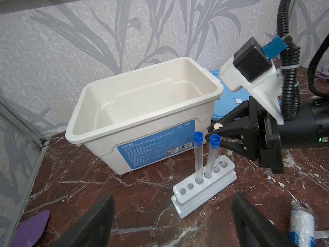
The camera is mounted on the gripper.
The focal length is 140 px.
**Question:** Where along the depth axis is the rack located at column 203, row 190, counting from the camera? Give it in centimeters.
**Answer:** Depth: 27.6 cm.

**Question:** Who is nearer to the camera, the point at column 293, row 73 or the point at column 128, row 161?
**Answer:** The point at column 293, row 73.

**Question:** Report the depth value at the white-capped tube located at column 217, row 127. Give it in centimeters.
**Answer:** Estimated at 22.5 cm.

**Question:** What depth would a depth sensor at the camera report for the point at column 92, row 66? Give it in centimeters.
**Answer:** Approximately 52.2 cm.

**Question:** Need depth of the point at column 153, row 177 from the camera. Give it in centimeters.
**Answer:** That's 36.5 cm.

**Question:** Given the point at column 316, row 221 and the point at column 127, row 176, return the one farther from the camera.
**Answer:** I think the point at column 127, row 176.

